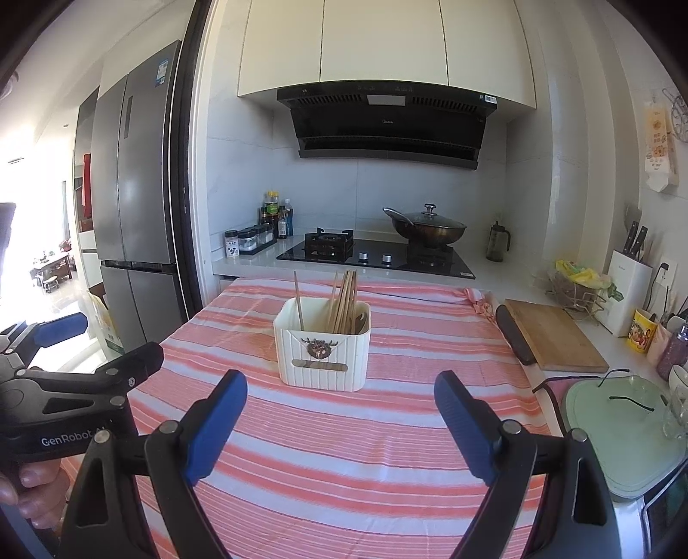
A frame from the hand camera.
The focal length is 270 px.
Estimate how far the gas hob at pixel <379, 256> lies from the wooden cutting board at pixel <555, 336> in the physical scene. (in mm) 717
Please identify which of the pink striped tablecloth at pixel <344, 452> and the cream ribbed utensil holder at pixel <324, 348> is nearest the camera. pink striped tablecloth
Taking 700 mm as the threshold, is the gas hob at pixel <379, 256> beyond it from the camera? yes
